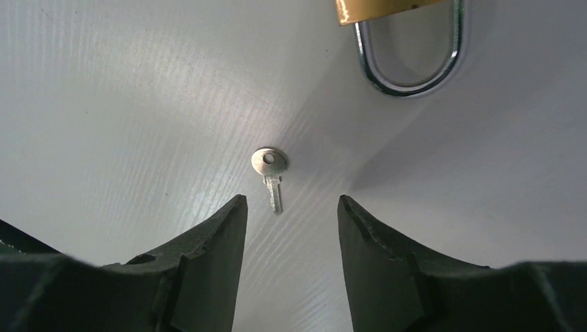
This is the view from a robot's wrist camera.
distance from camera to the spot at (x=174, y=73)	0.145 meters
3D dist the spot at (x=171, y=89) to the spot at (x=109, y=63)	0.036 meters
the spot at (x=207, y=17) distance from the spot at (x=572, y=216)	0.185 meters
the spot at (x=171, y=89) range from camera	0.150 meters
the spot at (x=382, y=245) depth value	0.085 meters
